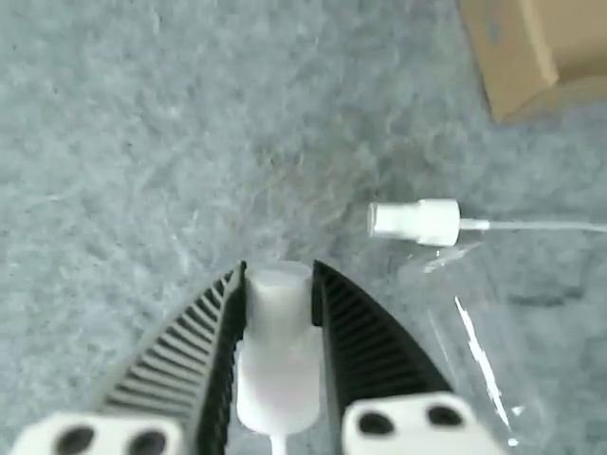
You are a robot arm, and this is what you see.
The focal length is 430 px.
So how far away from us is pixel (x=241, y=214) in this picture, in inches? Tell me briefly. Answer: 8.7 inches.
Depth estimate for pixel (x=569, y=190), please. Measure in inches. Tell me briefly. Answer: About 8.5 inches.
camera to pixel (x=501, y=92) distance pls
Measure in inches. Tell me briefly. Answer: 8.5 inches from the camera.
